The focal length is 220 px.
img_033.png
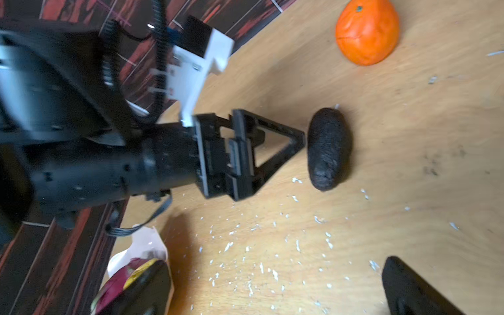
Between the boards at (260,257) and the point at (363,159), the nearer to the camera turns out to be the point at (363,159).
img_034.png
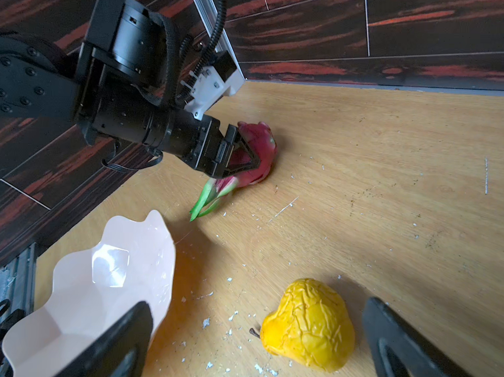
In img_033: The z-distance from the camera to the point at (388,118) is 24.1cm.
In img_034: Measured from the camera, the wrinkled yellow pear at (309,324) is 17.3cm away.
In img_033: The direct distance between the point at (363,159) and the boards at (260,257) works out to 18.0cm.
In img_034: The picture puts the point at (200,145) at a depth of 28.0cm.
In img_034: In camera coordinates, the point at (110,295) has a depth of 34.3cm.
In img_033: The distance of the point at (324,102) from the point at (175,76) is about 21.2cm.
